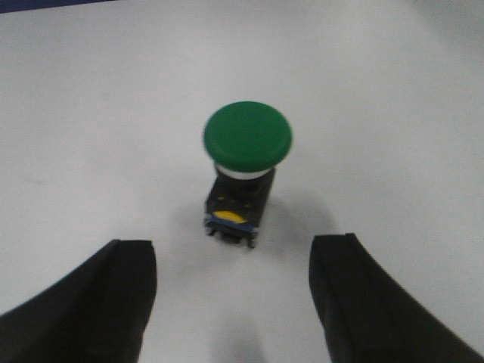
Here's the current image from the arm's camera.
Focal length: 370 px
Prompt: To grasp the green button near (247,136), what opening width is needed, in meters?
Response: My estimate is 0.04 meters.

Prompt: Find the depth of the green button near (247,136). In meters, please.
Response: 0.16 meters from the camera.

